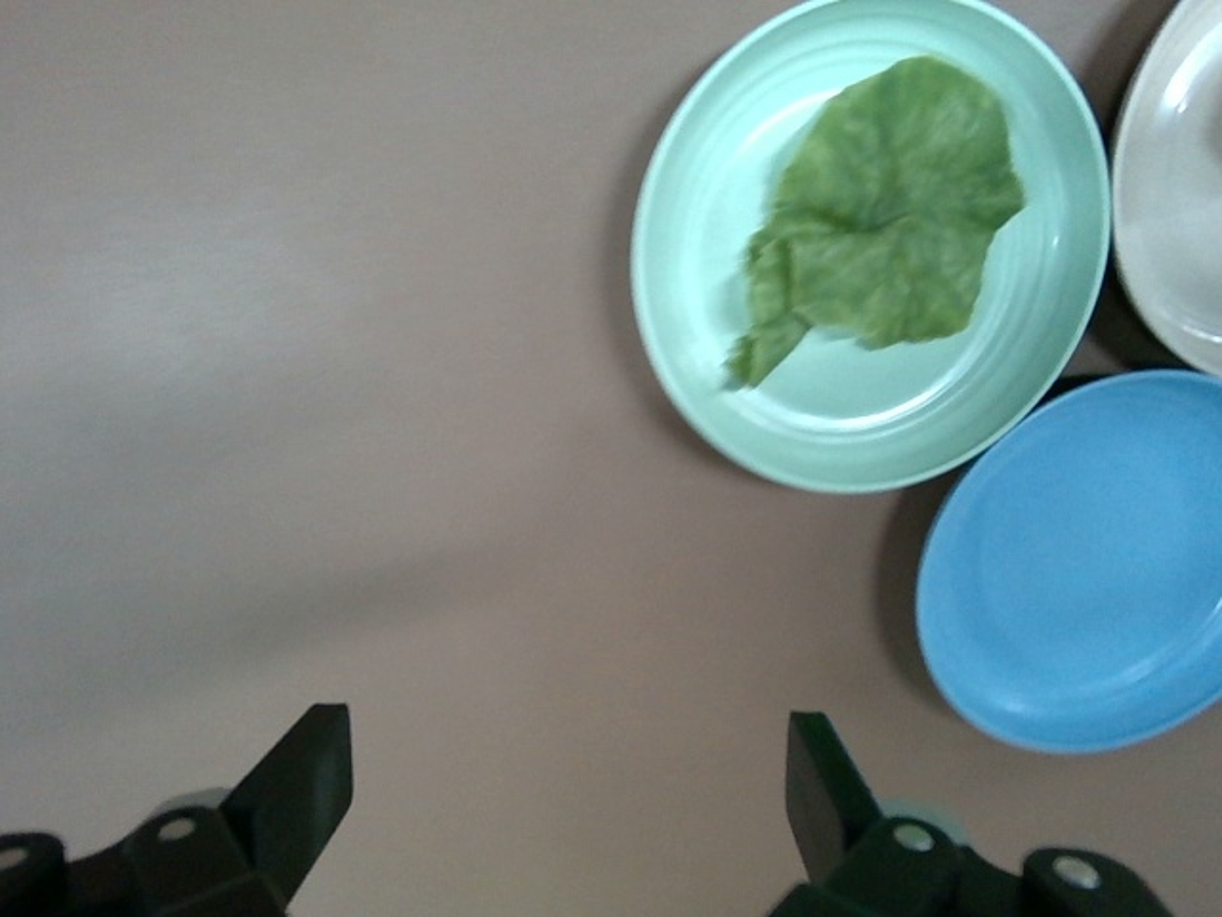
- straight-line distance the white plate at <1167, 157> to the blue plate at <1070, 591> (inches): 8
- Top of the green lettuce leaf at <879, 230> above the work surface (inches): 1
